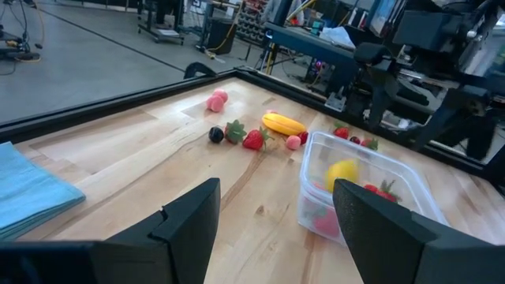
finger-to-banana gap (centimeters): 43.9
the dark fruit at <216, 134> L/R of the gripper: left
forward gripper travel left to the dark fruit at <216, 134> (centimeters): 31.7
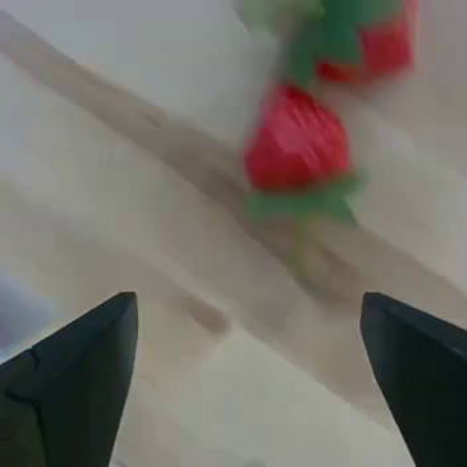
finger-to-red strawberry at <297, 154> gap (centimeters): 4.4
